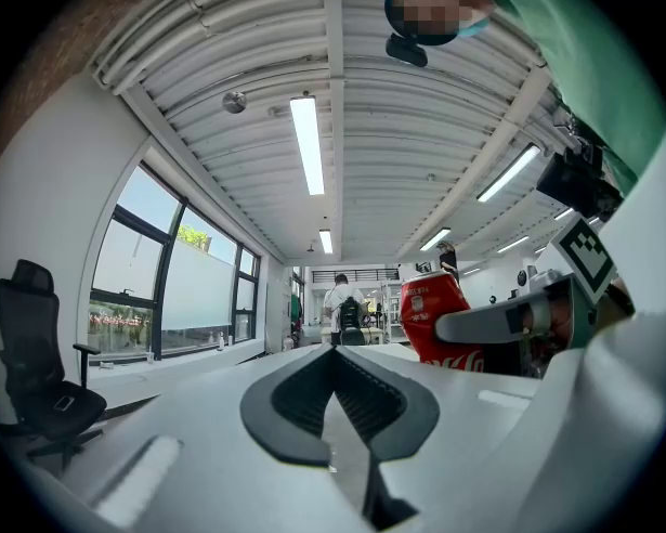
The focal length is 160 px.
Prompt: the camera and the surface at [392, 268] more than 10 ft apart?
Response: Yes.

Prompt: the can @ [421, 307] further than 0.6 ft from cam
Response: No.

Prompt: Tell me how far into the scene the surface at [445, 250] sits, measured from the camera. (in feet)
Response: About 12 ft.

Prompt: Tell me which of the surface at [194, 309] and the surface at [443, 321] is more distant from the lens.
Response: The surface at [194, 309].

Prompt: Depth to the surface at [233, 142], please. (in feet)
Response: About 5 ft.

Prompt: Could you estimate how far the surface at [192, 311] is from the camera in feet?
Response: About 7 ft.

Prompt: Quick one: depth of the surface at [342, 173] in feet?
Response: About 6 ft.

